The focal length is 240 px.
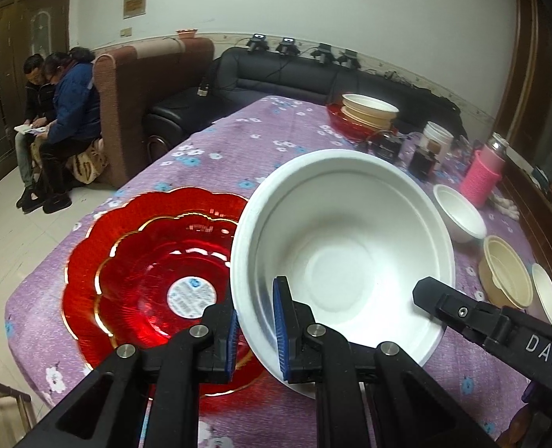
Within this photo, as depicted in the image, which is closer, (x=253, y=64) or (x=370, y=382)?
(x=370, y=382)

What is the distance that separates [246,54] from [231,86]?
0.272 metres

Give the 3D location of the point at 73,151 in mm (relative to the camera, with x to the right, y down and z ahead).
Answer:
(-1311, -477, 1116)

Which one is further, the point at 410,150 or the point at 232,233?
the point at 410,150

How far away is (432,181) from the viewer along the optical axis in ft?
1.572

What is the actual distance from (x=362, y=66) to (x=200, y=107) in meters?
1.159

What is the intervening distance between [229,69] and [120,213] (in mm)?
1581

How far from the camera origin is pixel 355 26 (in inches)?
47.13

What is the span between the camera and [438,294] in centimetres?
11.0

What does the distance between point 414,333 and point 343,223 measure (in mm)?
85

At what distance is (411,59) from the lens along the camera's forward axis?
1229mm

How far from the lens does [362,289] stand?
14.9 cm

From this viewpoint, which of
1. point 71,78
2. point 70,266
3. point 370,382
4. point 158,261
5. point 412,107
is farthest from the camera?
point 412,107

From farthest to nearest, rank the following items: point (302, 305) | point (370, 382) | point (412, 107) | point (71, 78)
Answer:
point (412, 107)
point (71, 78)
point (302, 305)
point (370, 382)

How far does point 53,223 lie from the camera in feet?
3.491

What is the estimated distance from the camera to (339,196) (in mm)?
147

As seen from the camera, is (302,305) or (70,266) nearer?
(302,305)

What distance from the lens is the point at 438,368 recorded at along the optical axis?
0.178 meters

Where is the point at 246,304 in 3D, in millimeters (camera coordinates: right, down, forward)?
(-12, 33, 95)

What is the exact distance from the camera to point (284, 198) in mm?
128

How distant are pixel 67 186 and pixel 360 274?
1940 mm

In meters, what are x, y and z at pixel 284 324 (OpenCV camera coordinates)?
(0.004, 0.037, 0.085)

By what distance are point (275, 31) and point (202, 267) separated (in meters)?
1.839
